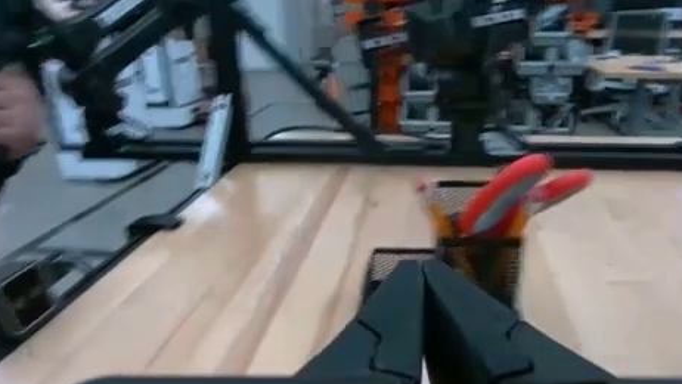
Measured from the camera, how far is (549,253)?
1.502ft

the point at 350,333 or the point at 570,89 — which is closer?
the point at 350,333

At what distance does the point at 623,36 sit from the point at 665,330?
3.915 meters

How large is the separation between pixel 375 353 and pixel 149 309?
38.8 centimetres

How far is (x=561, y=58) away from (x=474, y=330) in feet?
7.500

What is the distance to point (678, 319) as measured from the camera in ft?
1.151

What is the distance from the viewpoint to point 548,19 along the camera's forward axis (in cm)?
202.4

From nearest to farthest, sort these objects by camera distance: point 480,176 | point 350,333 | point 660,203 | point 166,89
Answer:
point 350,333, point 660,203, point 480,176, point 166,89

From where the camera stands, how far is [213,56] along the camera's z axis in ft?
2.380

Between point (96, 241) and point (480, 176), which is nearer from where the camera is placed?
point (480, 176)

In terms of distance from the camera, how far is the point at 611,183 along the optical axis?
61.2cm

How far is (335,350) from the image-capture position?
2.57 inches

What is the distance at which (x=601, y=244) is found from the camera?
46.8cm

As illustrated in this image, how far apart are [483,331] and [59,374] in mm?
361

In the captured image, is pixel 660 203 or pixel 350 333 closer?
pixel 350 333

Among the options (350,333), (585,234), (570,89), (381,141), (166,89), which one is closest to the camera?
(350,333)

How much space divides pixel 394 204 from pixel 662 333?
1.027 feet

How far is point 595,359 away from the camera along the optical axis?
31.8cm

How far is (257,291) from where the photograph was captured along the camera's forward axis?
1.385 feet

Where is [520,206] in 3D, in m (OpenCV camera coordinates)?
(0.099, 0.008, 0.257)

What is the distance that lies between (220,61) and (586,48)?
1.841 m

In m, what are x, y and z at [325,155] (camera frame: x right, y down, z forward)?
(-0.022, -0.055, 0.737)

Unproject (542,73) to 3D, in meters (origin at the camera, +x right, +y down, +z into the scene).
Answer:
(0.898, -0.529, 2.082)
